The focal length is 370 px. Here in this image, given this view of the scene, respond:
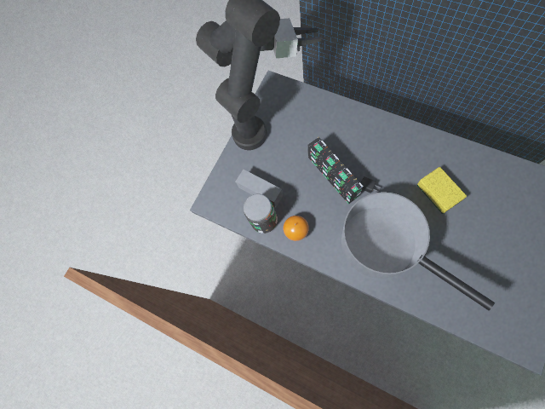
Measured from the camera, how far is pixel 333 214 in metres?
1.029

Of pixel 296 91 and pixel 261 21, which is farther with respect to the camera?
pixel 296 91

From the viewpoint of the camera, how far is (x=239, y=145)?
109.8 centimetres

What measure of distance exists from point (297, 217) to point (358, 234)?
17.2 centimetres

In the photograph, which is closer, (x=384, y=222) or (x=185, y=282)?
(x=384, y=222)

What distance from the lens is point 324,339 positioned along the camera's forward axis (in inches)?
61.25

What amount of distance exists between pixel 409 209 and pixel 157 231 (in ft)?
4.065

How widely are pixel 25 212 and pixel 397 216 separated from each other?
1.830 metres

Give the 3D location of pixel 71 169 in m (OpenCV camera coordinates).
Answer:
(-1.048, -0.185, 1.943)

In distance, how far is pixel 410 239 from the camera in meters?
0.982

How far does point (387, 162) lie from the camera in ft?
3.470

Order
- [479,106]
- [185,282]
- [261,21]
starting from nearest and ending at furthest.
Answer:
[261,21] < [479,106] < [185,282]

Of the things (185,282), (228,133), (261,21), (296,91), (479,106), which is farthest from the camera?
(228,133)

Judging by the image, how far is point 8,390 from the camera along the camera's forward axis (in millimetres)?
1636

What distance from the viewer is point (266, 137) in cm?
111.5

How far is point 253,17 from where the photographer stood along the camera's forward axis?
736mm

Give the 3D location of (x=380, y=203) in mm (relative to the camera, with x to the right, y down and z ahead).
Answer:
(284, -3, 981)

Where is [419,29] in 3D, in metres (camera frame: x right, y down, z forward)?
(0.442, -0.527, 1.119)

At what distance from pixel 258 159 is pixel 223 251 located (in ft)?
2.395

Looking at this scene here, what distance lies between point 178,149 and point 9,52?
51.61 inches

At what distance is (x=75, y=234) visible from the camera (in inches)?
71.94

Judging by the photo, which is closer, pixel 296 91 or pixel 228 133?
pixel 296 91

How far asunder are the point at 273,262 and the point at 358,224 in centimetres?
73.6
